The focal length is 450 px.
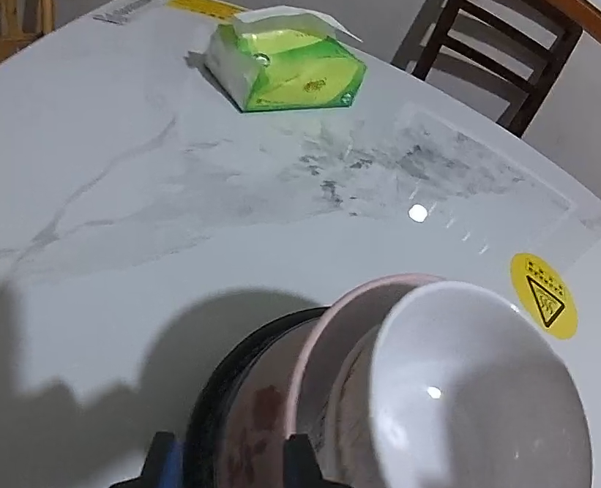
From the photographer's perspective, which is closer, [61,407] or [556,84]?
[61,407]

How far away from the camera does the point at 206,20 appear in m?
0.545

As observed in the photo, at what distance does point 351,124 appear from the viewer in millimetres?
462

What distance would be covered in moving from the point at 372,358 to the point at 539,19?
1.180 meters

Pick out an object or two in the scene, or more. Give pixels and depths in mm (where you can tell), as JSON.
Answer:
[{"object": "round yellow hot-surface sticker", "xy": [541, 296], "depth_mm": 395}, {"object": "floral bowl", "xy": [253, 443], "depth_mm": 186}, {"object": "white bowl", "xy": [471, 413], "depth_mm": 184}, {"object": "white marble table", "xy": [17, 258], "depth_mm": 244}, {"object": "pink bowl", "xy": [311, 361]}, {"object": "green tissue pack", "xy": [285, 68], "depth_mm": 400}]

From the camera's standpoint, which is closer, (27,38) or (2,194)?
(2,194)

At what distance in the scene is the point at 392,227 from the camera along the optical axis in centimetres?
37.4

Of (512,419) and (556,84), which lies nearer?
(512,419)

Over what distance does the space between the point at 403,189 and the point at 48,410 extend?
1.133 feet

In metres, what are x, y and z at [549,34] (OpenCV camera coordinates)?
(0.656, -0.567, 0.947)

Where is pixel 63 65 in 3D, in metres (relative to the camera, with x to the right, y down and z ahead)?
(-0.234, -0.198, 0.397)

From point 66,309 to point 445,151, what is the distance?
1.404 feet

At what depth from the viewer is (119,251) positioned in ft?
0.894

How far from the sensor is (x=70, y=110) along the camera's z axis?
1.149ft

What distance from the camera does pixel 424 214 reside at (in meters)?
0.402

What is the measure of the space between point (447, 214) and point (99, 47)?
1.332 feet

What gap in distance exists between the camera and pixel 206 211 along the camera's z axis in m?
0.317

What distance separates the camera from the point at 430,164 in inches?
18.30
